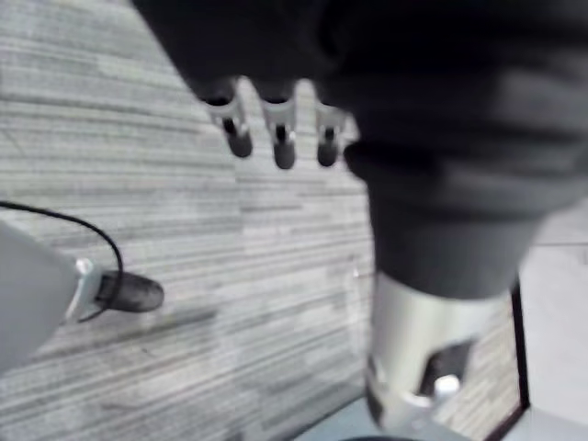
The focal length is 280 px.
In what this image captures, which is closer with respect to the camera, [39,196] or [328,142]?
[328,142]

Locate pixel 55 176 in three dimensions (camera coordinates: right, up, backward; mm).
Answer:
(-426, 85, -478)

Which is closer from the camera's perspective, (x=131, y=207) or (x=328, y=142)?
(x=328, y=142)

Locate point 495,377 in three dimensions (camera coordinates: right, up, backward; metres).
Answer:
(0.942, -0.736, -1.353)

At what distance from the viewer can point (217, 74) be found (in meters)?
0.081

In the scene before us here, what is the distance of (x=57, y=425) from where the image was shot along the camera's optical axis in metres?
0.450

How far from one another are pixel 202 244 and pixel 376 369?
0.553 m

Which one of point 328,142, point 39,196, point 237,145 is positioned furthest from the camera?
point 39,196

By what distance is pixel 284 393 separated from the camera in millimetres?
691

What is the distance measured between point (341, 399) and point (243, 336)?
37.5cm

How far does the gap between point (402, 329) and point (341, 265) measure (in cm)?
74.8

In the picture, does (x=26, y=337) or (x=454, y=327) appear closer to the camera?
(x=454, y=327)

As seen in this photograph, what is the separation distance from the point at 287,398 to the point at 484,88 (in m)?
0.795

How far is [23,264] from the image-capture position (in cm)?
19.2

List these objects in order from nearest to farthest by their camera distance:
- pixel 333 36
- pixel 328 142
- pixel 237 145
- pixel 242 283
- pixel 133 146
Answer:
1. pixel 333 36
2. pixel 328 142
3. pixel 237 145
4. pixel 133 146
5. pixel 242 283

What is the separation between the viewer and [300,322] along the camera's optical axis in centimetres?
73.4

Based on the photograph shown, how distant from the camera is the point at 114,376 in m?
0.501

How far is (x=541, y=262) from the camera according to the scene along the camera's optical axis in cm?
139.0

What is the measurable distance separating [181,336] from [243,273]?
18.1 cm

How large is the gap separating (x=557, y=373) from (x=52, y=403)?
198.1 cm

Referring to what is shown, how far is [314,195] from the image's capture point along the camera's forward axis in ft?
2.595

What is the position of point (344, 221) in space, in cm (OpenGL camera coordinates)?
(12.7, 1.5, -84.8)

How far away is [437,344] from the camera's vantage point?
0.286 feet
